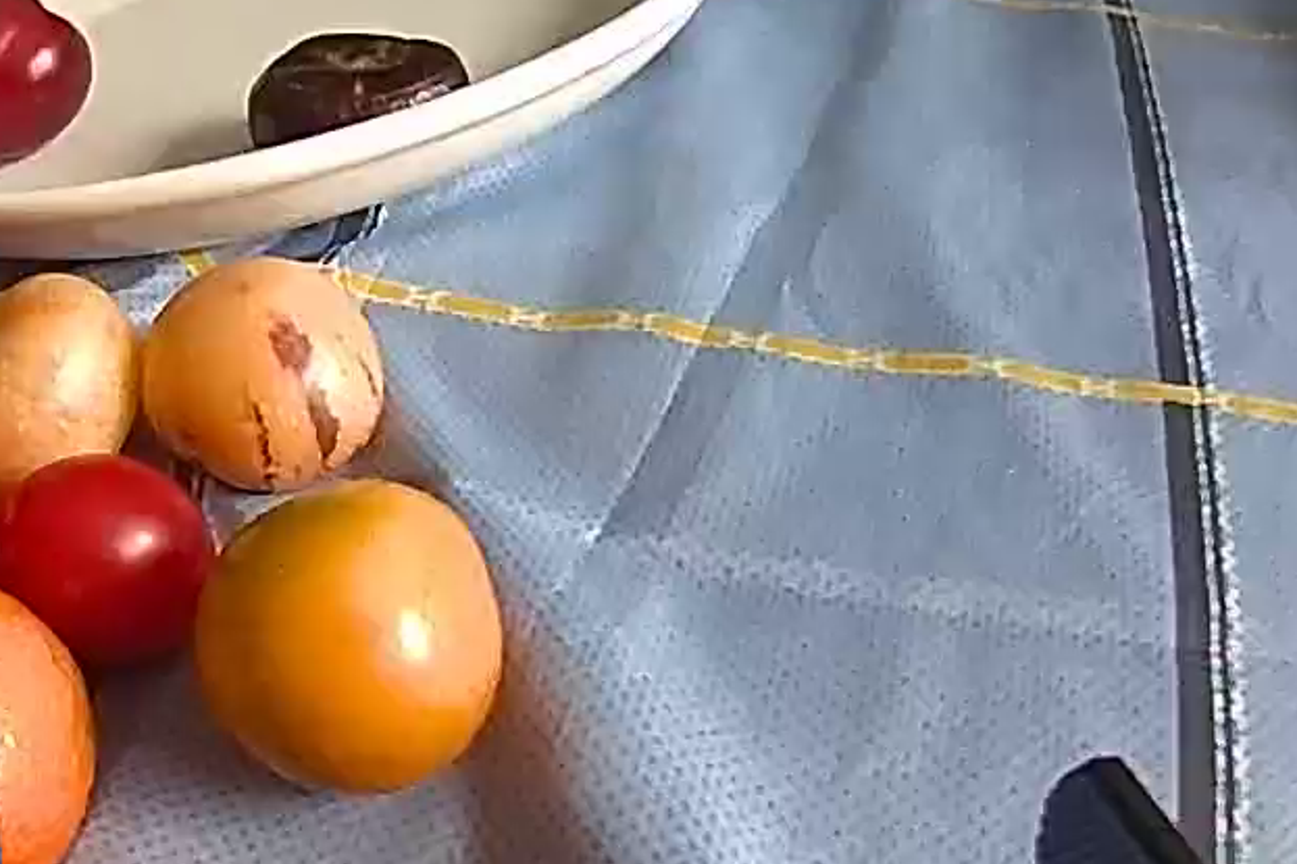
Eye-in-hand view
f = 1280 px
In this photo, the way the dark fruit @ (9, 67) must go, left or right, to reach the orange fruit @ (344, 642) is right.
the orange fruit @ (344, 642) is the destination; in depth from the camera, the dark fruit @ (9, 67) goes closer
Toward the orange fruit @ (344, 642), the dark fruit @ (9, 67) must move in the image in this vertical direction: down.
